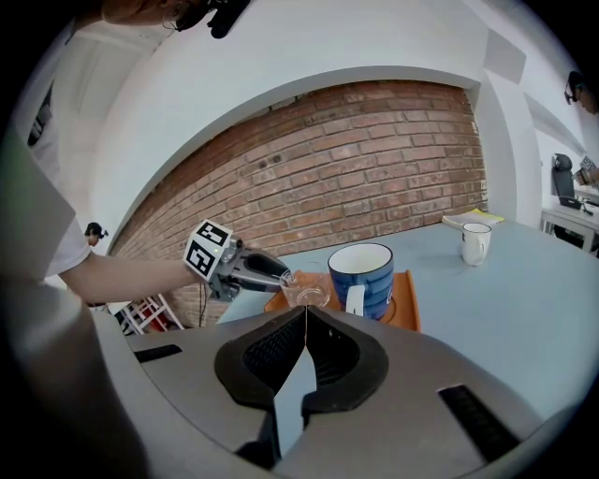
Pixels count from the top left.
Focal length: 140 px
Measured from the camera, the surface at column 425, row 163 is 18 inches away.
Measured from the camera, the surface at column 267, row 132 is 20 inches away.
Measured from the camera, the surface at column 429, row 257 is 13 inches away.
Measured from the camera, the surface at column 395, row 165 is 19 inches away.
Measured from the camera, the surface at column 421, row 319 is 8 inches away.
